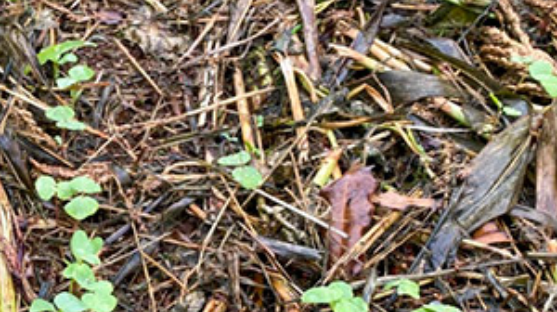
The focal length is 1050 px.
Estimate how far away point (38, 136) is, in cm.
64.8
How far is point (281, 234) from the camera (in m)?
0.606
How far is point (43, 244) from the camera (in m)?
0.600
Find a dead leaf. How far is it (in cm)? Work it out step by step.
Position in the image: (483, 190)
Endpoints: (429, 266), (530, 117)
Apparent span = √((530 − 429)² + (266 − 117)²) = 180 px
Real span ≈ 10.4 cm
Depth = focal length × real span / apparent span = 1050 × 10.4 / 180 = 60.7 cm
